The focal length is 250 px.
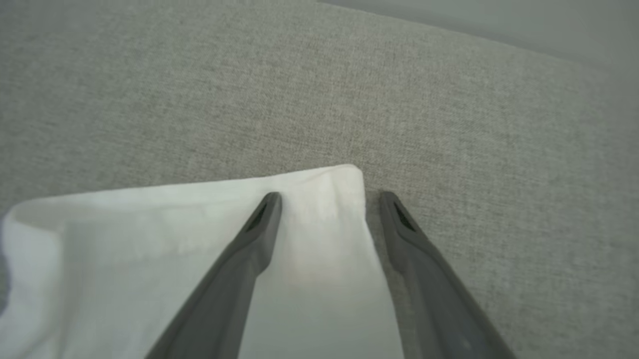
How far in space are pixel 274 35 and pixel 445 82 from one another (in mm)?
82

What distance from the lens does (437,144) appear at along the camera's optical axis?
4.00 inches

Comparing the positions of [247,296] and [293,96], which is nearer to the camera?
[247,296]

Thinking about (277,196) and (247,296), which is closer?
(247,296)

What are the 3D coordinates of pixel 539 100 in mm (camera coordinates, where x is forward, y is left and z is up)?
(114, -106, 38)

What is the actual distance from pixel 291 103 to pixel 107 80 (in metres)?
0.08

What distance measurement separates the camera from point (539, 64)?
0.408 ft

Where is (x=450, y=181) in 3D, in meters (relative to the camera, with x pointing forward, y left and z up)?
(0.098, -0.053, -0.001)

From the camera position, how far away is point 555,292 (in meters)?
0.09

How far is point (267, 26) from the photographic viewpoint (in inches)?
4.49

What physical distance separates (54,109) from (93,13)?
53 millimetres

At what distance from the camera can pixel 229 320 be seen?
0.200 ft

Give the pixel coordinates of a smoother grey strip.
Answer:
(498,19)

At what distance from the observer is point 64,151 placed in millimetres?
89

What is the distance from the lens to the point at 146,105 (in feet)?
0.31

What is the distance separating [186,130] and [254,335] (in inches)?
3.06

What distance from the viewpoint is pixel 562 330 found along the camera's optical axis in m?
0.09

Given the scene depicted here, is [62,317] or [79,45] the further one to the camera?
[79,45]
